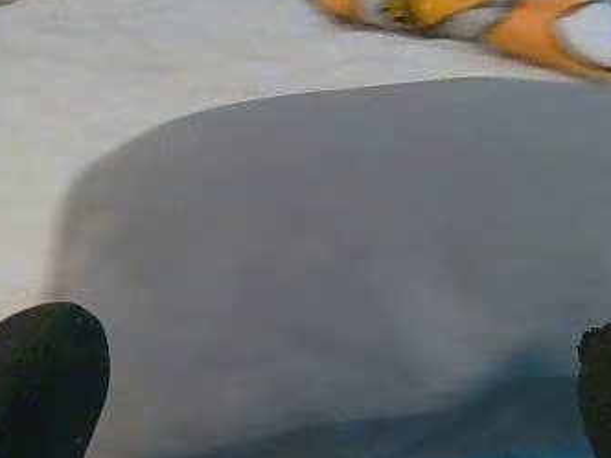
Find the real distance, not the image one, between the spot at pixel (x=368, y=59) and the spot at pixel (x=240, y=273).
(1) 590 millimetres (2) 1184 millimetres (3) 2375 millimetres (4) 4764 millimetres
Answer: (1)
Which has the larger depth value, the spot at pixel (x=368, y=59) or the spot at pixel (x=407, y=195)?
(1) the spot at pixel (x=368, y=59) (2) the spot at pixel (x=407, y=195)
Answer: (1)
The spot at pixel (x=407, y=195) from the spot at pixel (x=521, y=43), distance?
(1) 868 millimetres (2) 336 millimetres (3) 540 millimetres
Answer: (3)
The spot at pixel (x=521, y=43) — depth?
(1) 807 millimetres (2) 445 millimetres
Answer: (1)
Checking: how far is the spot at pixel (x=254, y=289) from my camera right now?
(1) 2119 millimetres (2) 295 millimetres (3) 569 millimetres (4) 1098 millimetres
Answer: (2)
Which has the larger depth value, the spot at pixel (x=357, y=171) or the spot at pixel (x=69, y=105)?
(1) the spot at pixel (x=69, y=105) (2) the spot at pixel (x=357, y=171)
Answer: (1)
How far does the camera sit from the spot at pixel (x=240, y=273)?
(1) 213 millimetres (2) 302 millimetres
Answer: (2)
